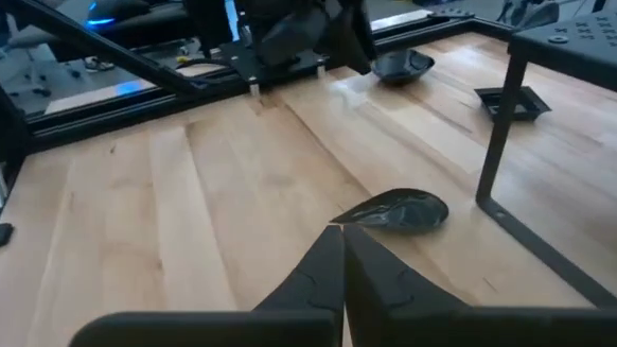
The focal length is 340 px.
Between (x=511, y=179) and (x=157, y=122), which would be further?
(x=157, y=122)

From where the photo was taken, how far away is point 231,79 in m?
0.506

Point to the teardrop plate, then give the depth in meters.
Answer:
(398, 212), 0.272 meters

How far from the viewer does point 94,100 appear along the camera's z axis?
555 mm

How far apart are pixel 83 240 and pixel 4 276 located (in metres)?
0.060

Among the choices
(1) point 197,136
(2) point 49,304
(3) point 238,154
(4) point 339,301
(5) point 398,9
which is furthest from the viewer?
(5) point 398,9

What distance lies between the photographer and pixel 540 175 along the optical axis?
305 mm

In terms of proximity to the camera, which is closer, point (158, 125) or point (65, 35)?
point (65, 35)

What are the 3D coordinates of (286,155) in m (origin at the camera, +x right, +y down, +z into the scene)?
(-0.023, -0.019, 0.372)

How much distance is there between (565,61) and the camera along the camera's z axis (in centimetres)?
18.1

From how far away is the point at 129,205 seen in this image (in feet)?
1.096

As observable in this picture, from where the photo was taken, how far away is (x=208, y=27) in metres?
0.773

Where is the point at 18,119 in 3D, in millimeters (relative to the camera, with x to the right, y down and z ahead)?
(-356, -66, 420)

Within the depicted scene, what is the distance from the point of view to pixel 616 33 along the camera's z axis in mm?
186

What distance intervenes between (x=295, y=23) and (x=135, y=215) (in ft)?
0.737

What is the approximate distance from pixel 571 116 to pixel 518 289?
0.254 meters

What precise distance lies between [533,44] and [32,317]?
376mm

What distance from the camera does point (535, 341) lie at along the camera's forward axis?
3.5cm
